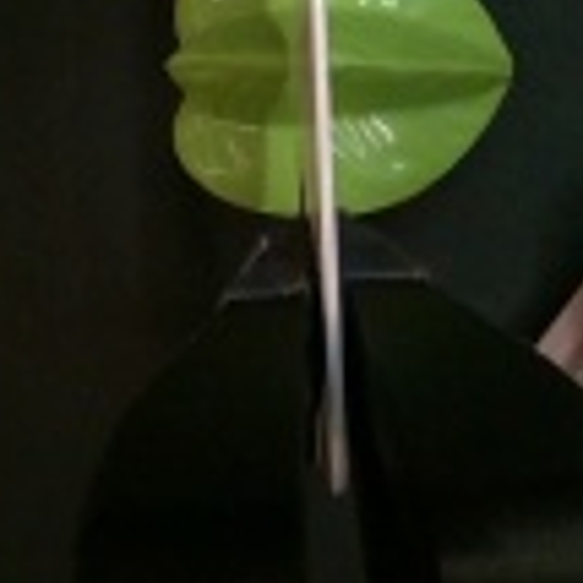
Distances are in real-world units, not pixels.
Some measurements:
Q1. The spot at (231, 84) and the spot at (493, 427): distance? Answer in a sentence.
A1. Taking depth into account, the spot at (231, 84) and the spot at (493, 427) are 124 millimeters apart.

Q2. Tell me the depth offset from the spot at (449, 400) to the spot at (580, 313). Answer in a sentence.
A2. The depth gap between the spot at (449, 400) and the farther spot at (580, 313) is 122 millimeters.

Q3. 200 millimeters — is the spot at (405, 313) closer than that to the camera? Answer yes or no.
A3. Yes

Q4. Need depth of the spot at (275, 133) from the camera. Answer in a sentence.
A4. The depth of the spot at (275, 133) is 195 millimeters.

Q5. How far off is the spot at (580, 313) from the spot at (275, 133)? Answer in a sentence.
A5. The segment joining the spot at (275, 133) and the spot at (580, 313) has a length of 82 millimeters.

